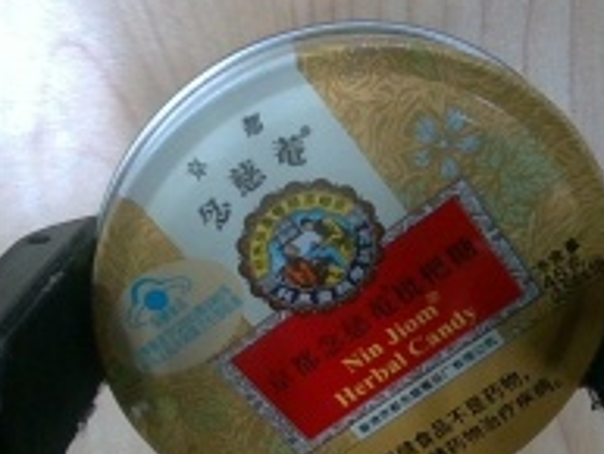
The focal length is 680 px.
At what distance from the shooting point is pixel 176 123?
0.08m

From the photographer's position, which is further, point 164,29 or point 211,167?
point 164,29

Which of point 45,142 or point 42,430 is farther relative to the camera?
point 45,142

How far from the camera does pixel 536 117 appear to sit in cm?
8.0

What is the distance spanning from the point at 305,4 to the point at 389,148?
6.5cm

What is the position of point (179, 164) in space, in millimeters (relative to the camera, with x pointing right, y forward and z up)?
(-14, 79, 7)

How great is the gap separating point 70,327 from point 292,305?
2.8 centimetres

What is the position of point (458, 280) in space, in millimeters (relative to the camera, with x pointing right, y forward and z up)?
(20, 86, -7)

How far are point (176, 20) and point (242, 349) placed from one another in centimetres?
7.3

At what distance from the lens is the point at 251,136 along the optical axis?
78 millimetres

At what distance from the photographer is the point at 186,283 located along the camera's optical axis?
8.4 centimetres

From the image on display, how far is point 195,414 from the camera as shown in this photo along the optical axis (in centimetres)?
9.0

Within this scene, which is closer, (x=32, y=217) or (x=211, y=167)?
(x=211, y=167)

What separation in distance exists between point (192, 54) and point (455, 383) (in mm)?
81

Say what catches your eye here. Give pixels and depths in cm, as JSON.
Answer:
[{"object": "round gold candy tin", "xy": [361, 270], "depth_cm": 8.4}]

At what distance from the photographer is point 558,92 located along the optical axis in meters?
0.15

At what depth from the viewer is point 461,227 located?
84 mm

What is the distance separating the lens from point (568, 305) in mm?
90
